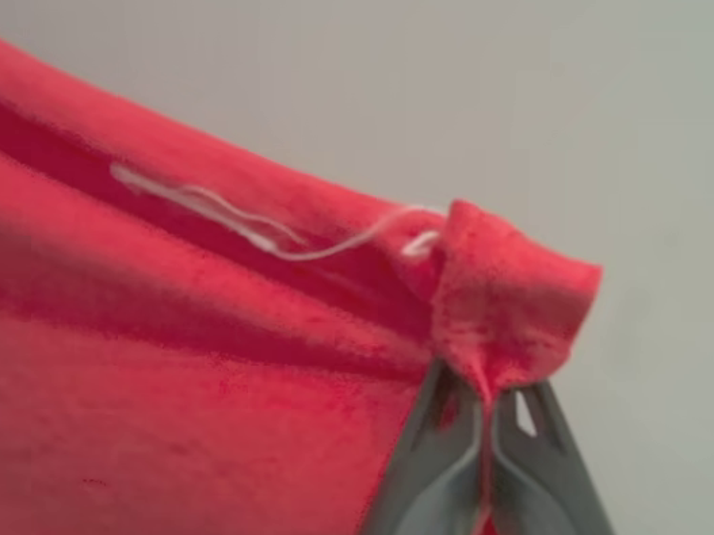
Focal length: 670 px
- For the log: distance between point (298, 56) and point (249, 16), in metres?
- 0.019m.
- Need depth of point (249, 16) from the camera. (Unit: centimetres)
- 22.1cm.
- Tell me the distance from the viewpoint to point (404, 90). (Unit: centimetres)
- 21.4cm.
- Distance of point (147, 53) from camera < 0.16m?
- No.
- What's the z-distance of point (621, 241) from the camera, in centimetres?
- 20.9cm.
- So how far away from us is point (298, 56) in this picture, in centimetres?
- 22.1cm.
